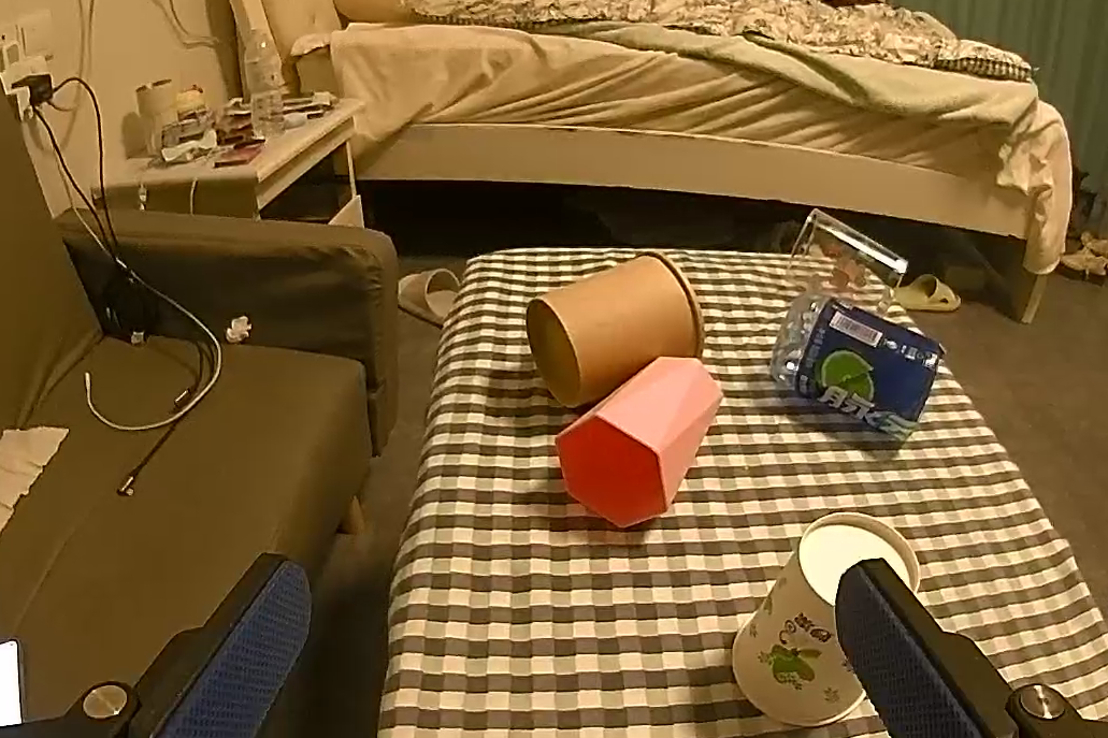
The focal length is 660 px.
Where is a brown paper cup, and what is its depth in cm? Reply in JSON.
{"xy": [613, 323], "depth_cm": 39.4}
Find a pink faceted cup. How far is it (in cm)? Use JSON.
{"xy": [638, 443], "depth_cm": 32.0}
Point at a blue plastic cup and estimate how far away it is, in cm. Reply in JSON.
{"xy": [860, 373], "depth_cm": 39.7}
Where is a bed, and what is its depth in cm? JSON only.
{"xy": [650, 70], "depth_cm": 132.9}
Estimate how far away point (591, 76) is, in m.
1.350
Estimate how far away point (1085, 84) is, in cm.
235.7
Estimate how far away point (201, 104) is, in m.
1.078
